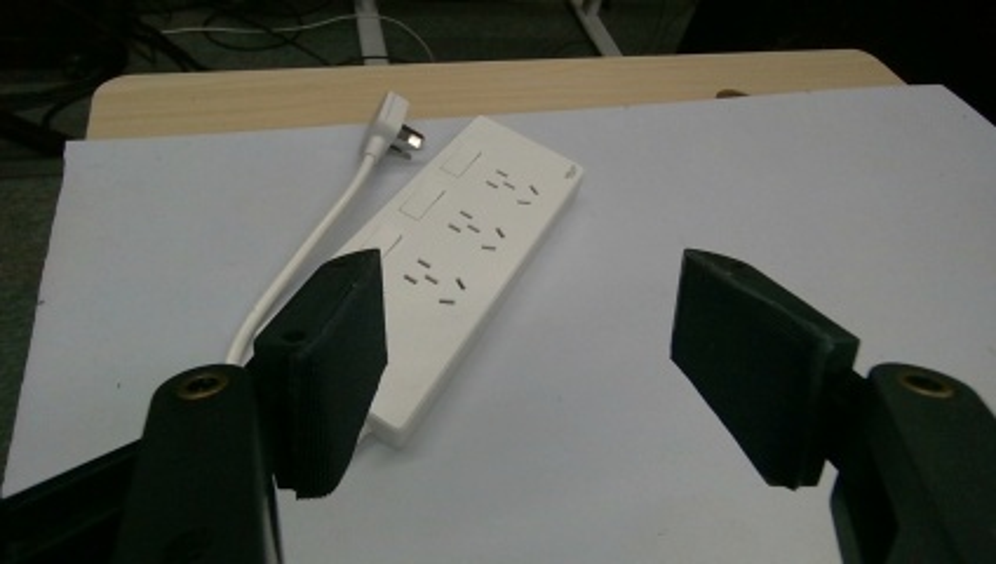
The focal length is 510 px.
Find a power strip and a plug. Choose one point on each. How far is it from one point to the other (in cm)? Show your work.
Power strip: pixel (459, 231), depth ≈ 29.4 cm
Plug: pixel (393, 135), depth ≈ 32.8 cm
Difference across the image ≈ 7.9 cm
Depth difference = 32.8 - 29.4 = 3.4 cm
Distance = √(difference across the image² + depth difference²) = √(7.9² + 3.4²) = 8.6 cm
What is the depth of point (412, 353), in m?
0.25
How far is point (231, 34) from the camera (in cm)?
138.7
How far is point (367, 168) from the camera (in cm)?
31.5
